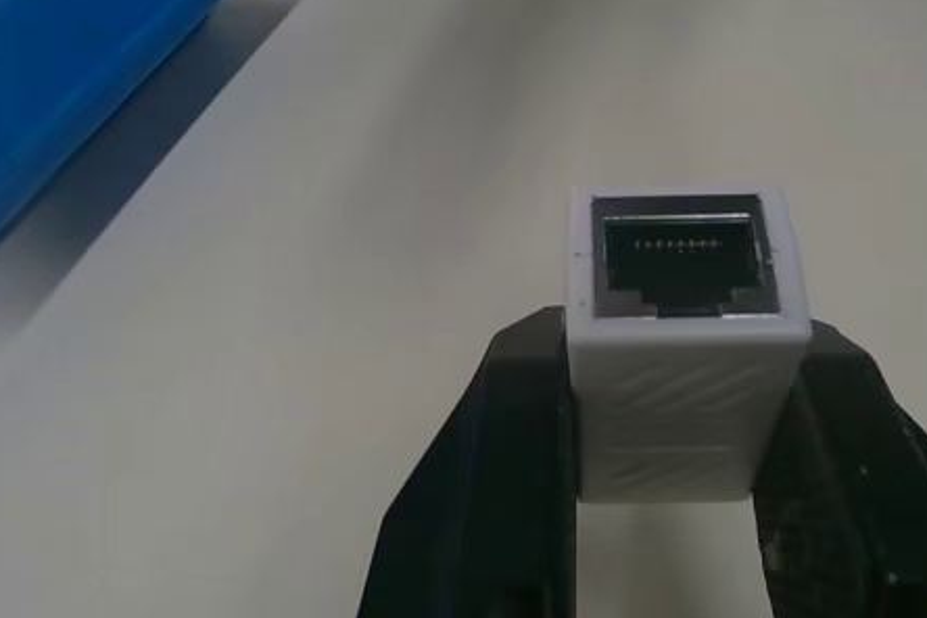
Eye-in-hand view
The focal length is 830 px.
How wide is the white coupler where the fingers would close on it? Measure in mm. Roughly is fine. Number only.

21

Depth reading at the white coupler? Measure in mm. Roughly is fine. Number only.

72

